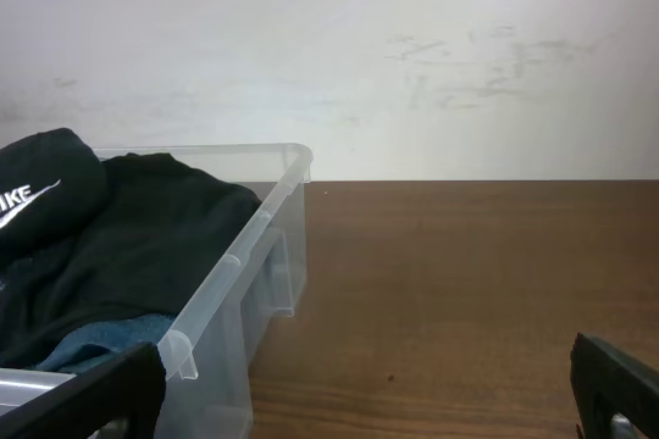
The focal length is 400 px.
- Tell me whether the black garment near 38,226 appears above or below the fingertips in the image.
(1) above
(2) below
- 1
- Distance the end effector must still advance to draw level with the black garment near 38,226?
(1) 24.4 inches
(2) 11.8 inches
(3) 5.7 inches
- 3
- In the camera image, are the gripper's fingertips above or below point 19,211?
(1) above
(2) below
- 2
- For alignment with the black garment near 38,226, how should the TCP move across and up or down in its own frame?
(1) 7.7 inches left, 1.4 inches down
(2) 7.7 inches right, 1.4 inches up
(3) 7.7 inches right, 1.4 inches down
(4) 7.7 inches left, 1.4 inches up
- 1
